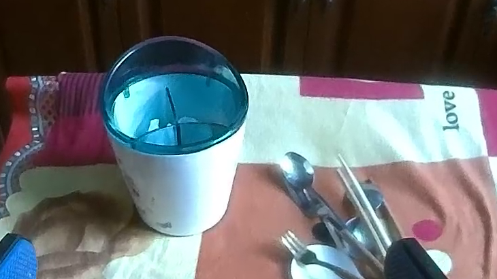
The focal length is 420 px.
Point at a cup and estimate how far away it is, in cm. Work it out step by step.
Location: (175, 102)
Edges: (174, 37), (174, 235)
Size in the image = 235 - 37 = 198 px
Actual size ≈ 17.7 cm
Distance from the camera = focal length × actual size / size in the image = 420 × 17.7 / 198 = 37.5 cm
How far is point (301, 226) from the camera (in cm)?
38.2
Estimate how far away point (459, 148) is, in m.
0.44
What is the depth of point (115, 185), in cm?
42.6
